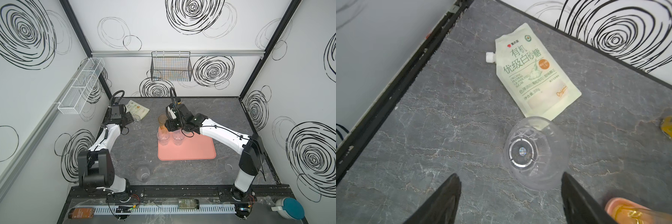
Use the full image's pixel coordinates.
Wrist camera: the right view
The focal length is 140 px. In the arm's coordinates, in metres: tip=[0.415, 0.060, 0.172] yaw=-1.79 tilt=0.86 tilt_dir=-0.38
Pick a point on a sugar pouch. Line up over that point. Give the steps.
Sugar pouch: pixel (536, 74)
Spot straight below the gripper: (491, 167)
Offset right in the picture ≈ 0.087 m
Offset up in the picture ≈ 0.172 m
Picture right, in the arm's axes = (cos(yaw), sin(yaw)) = (cos(-1.79), sin(-1.79)) = (-0.217, -0.976)
Picture up, in the arm's axes = (-sin(yaw), cos(yaw)) = (0.976, -0.217)
Move = offset right × picture right + offset up × picture up = 0.087 × (-0.217, -0.976) + 0.172 × (0.976, -0.217) = (0.149, -0.122) m
Target = tip + move = (0.415, 0.060) + (0.149, -0.122) = (0.564, -0.062) m
Distance to move = √(0.149² + (-0.122)²) = 0.193 m
Lined up before the move (within 0.02 m)? 0.193 ≥ 0.02, so no
